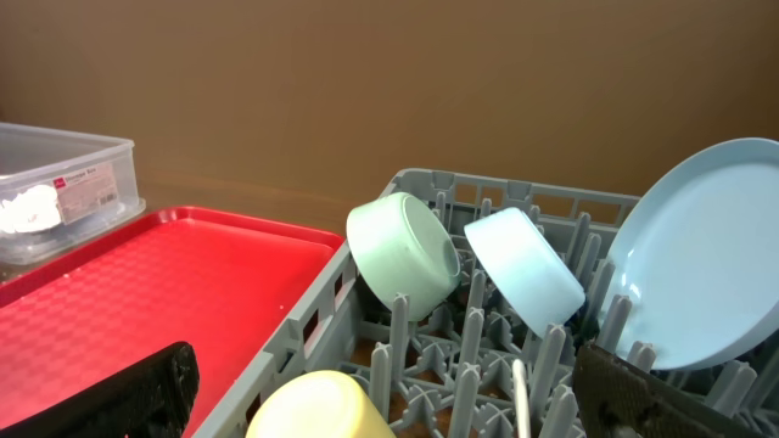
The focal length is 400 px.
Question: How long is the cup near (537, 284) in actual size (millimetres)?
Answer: approximately 102 mm

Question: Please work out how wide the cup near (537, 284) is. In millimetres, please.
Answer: approximately 51 mm

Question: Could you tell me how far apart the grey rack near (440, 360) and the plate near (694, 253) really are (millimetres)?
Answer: approximately 222 mm

